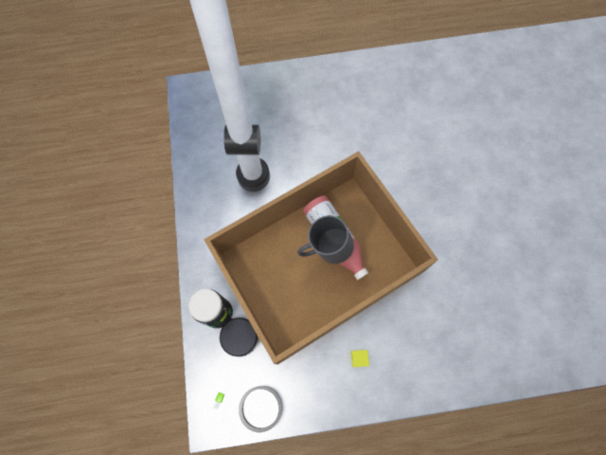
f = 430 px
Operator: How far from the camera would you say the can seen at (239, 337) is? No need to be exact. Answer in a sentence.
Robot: Looking through the camera, the can seen at (239, 337) is about 95 cm away.
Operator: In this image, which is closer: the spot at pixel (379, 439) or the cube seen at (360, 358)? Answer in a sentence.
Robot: In this photo, of the spot at pixel (379, 439) and the cube seen at (360, 358), the one closer to the camera is the cube seen at (360, 358).
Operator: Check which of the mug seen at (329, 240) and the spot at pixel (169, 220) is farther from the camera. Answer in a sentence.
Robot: From the camera's viewpoint, the farther of the mug seen at (329, 240) and the spot at pixel (169, 220) is the spot at pixel (169, 220).
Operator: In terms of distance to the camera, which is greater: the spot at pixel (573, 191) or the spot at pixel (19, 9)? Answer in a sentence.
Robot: Of the two, the spot at pixel (573, 191) and the spot at pixel (19, 9), the farther is the spot at pixel (19, 9).
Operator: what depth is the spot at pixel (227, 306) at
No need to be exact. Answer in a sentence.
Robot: Along the camera's viewing axis, the spot at pixel (227, 306) is 93 cm out.
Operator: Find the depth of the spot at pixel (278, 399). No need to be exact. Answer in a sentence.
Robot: The spot at pixel (278, 399) is at a depth of 92 cm.
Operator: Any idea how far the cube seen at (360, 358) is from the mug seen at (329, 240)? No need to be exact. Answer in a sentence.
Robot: The 3D distance between the cube seen at (360, 358) and the mug seen at (329, 240) comes to 26 cm.
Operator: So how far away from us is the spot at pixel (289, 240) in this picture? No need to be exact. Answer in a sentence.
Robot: The spot at pixel (289, 240) has a depth from the camera of 105 cm.
